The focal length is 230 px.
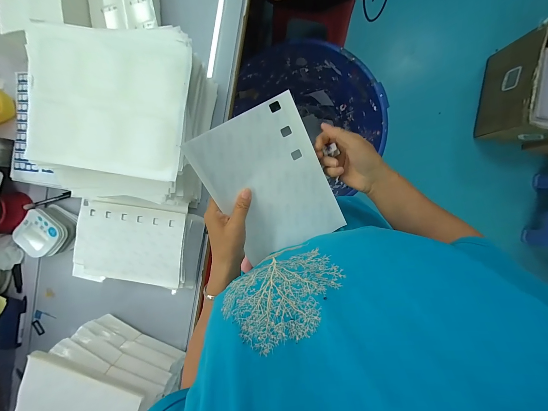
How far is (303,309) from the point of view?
0.23 metres

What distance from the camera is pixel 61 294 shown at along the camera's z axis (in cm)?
57.7

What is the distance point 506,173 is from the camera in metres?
1.20

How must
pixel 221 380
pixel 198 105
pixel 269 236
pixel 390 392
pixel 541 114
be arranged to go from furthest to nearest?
pixel 541 114 > pixel 198 105 > pixel 269 236 > pixel 221 380 > pixel 390 392

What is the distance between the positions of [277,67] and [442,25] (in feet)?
3.13

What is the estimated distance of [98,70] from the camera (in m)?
0.39

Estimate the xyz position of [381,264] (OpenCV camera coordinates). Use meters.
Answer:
(0.106, 0.058, 0.230)

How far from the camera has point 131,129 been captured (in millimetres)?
393

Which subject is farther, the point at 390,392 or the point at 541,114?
the point at 541,114

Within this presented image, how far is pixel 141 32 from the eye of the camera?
38.4 centimetres

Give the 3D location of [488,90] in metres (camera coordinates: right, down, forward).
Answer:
(1.086, -0.582, 1.175)

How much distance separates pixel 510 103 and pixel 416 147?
1.348 feet

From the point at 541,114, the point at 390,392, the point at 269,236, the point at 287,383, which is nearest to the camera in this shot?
the point at 390,392

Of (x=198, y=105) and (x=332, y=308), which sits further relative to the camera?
(x=198, y=105)

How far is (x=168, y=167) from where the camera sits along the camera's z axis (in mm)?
383

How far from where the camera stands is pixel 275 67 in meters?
0.79

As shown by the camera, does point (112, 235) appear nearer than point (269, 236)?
No

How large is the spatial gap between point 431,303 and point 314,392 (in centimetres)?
11.5

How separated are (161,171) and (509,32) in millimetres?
1766

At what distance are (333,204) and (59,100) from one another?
1.563 ft

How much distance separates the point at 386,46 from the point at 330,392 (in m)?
1.59

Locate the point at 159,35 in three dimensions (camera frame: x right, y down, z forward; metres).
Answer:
(-0.187, -0.279, 0.380)

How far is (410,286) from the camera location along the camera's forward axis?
8.03 inches
